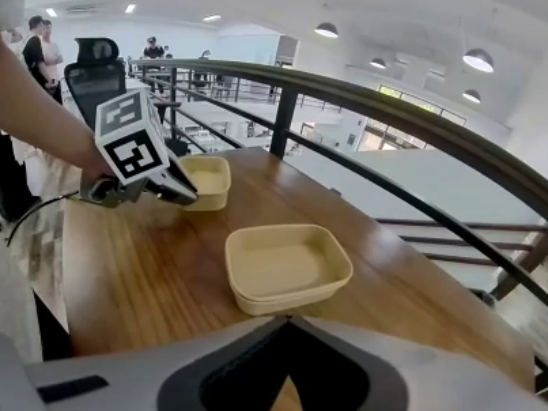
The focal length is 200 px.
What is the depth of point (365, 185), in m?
2.33
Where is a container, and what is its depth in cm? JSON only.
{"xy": [290, 266], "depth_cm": 31.6}
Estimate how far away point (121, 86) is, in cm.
100.6
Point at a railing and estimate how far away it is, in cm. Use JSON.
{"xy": [443, 135], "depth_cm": 42.3}
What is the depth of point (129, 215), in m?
0.32
